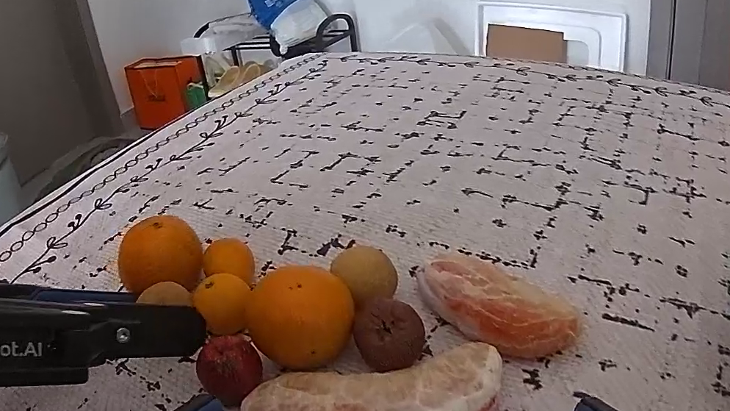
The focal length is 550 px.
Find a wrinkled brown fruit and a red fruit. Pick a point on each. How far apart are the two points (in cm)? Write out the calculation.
Wrinkled brown fruit: pixel (389, 332), depth ~ 18.4 cm
Red fruit: pixel (230, 362), depth ~ 18.0 cm
Gap across the image ~ 5.5 cm
Depth gap = 18.4 - 18.0 = 0.4 cm
Straight-line distance = sqrt(gap across the image**2 + depth gap**2) = sqrt(5.5**2 + 0.4**2) = 5.5 cm
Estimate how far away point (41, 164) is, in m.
2.19
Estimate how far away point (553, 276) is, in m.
0.22
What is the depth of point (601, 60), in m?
1.46
